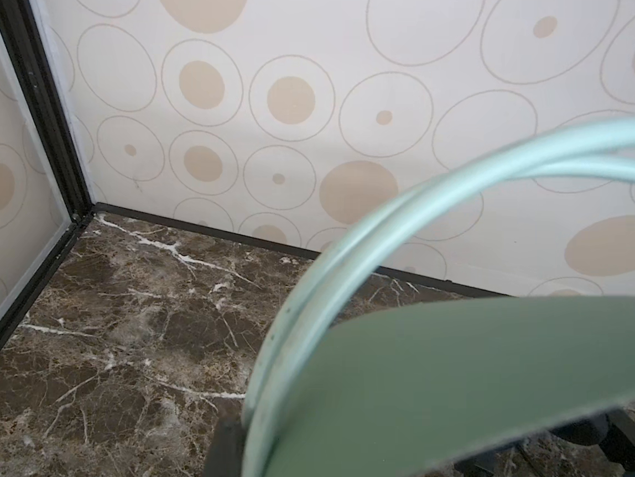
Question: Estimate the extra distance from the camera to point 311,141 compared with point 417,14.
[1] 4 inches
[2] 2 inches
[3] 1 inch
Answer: [1] 4 inches

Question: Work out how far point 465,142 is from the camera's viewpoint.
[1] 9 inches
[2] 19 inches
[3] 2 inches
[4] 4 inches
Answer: [2] 19 inches

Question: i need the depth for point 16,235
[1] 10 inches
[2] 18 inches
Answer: [2] 18 inches

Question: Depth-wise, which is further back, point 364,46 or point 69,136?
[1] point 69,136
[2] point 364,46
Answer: [1] point 69,136

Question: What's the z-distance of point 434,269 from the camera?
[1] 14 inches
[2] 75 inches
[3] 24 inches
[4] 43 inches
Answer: [3] 24 inches

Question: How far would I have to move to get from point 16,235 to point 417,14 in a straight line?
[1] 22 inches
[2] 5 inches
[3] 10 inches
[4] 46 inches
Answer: [1] 22 inches

